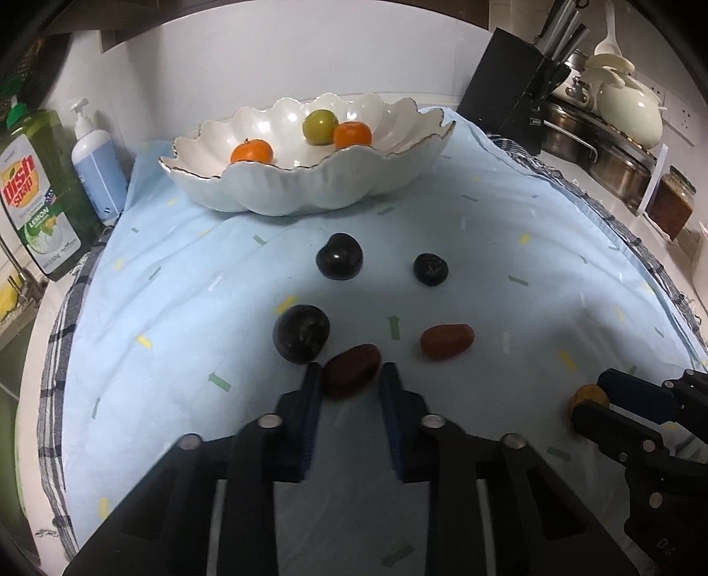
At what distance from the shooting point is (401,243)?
19.0cm

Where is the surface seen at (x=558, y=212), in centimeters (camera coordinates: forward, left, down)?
(22.7, -23.3, -9.9)

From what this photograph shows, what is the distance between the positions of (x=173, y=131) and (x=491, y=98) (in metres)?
0.52

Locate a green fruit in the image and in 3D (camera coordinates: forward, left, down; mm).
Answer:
(320, 126), at (284, 38, -214)

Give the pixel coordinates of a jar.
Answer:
(671, 208)

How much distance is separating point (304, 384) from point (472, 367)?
85mm

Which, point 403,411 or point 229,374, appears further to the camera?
point 229,374

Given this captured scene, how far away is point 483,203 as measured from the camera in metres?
0.23

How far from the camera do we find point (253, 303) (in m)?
0.16

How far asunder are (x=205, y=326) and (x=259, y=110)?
343mm

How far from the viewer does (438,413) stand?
0.376ft

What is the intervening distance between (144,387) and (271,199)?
143 millimetres

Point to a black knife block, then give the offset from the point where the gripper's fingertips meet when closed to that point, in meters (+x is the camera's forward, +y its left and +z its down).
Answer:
[513, 98], offset (0.161, -0.269, -0.369)

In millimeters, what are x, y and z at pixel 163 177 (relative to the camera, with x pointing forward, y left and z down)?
(282, 258, -170)

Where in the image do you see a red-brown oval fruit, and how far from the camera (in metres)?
(447, 340), 0.129 metres

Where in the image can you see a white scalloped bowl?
[283, 186]

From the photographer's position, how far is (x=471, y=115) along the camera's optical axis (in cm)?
39.2

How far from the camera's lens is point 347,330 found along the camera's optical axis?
14.6 cm

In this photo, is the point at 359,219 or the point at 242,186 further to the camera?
the point at 359,219

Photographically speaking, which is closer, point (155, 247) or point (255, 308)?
point (255, 308)

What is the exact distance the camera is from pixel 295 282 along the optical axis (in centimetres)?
16.8

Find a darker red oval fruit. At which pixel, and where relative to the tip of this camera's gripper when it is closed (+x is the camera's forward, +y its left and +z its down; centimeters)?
(352, 370), offset (-1.1, -0.1, -0.4)

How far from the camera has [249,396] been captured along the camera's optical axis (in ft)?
0.40
